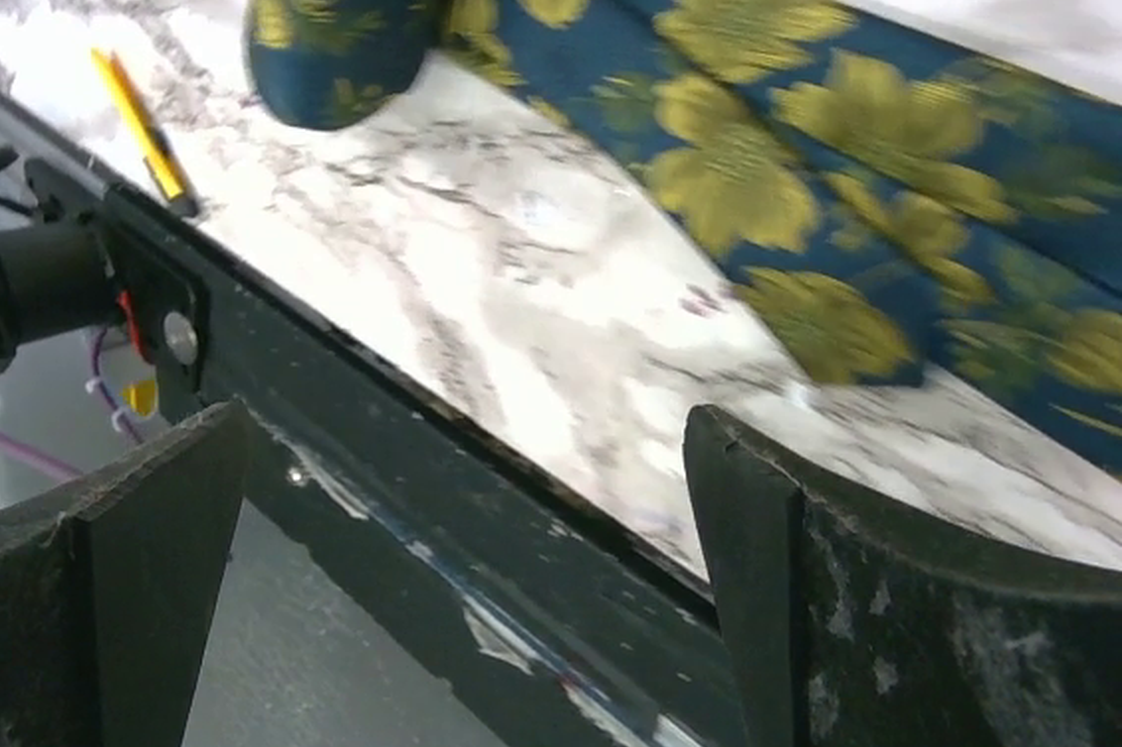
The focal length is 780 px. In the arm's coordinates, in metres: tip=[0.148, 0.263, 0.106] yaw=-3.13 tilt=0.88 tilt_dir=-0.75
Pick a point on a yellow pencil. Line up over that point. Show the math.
Yellow pencil: at (167, 177)
Where the gripper would land: (698, 312)
Offset right in the picture ≈ -0.270 m
Offset up in the picture ≈ 0.022 m
Picture right, in the arm's axes = (cos(yaw), sin(yaw)) = (cos(-3.13), sin(-3.13)) = (-1.000, -0.012)
Picture up, in the arm's axes = (-sin(yaw), cos(yaw)) = (0.012, -1.000)
Move = offset right * picture right + offset up * picture up = -0.270 * (-1.000, -0.012) + 0.022 * (0.012, -1.000) = (0.270, -0.019) m
New position = tip + move = (0.148, 0.263) + (0.270, -0.019) = (0.418, 0.244) m
Distance to move = sqrt(0.270^2 + (-0.019)^2) = 0.271 m
Already lined up (within 0.02 m)? 0.271 >= 0.02, so no
